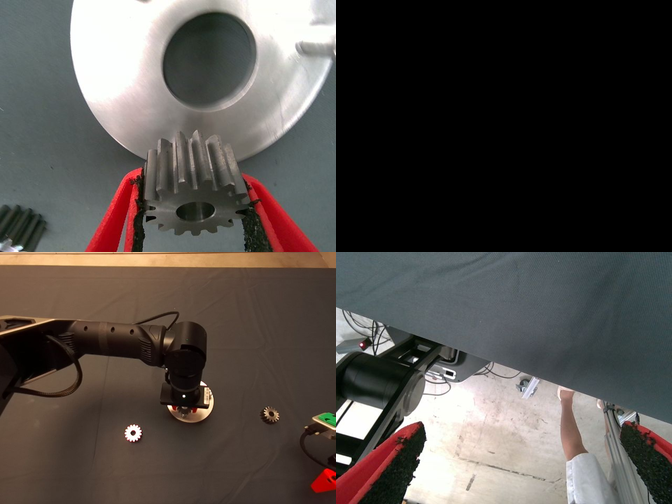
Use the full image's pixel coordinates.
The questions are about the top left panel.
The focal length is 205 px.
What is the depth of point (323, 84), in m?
0.120
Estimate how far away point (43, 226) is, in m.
0.155
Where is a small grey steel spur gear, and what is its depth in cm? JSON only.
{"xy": [193, 193], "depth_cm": 7.2}
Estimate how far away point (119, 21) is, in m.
0.091
